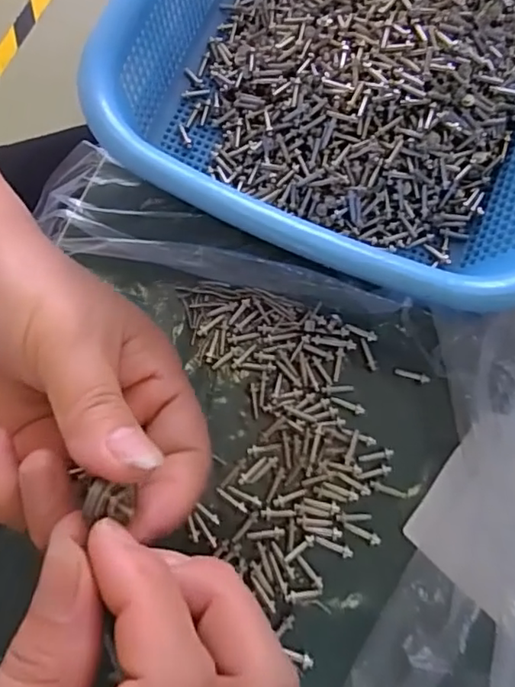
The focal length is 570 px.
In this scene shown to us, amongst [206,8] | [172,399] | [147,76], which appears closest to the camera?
[172,399]

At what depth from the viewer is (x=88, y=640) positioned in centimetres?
17.0

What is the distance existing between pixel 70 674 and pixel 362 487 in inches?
5.34

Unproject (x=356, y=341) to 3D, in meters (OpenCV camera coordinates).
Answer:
(0.045, -0.005, 0.273)

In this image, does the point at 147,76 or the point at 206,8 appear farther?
the point at 206,8

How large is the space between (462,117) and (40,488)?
0.768 feet

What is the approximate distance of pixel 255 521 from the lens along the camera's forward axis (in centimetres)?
25.9

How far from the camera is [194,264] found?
26.7cm

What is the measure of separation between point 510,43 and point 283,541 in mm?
262

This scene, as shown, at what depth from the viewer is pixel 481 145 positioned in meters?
0.27

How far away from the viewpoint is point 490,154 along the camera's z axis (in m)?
0.27

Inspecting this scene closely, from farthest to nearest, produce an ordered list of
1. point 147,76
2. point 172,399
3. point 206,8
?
point 206,8
point 147,76
point 172,399

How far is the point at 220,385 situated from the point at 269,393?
22 millimetres

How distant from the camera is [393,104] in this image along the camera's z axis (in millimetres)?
249

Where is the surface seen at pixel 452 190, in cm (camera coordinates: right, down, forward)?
(9.3, -7.6, 26.9)

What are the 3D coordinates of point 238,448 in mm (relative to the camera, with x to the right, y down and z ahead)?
(-9, 40, 262)

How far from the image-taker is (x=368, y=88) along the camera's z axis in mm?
246

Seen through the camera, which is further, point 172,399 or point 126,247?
point 126,247

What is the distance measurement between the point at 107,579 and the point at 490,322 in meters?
0.17

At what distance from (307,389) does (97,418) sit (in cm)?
10.5

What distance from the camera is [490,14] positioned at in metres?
0.27

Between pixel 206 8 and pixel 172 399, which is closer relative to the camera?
pixel 172 399

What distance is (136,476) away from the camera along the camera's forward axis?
0.18 m
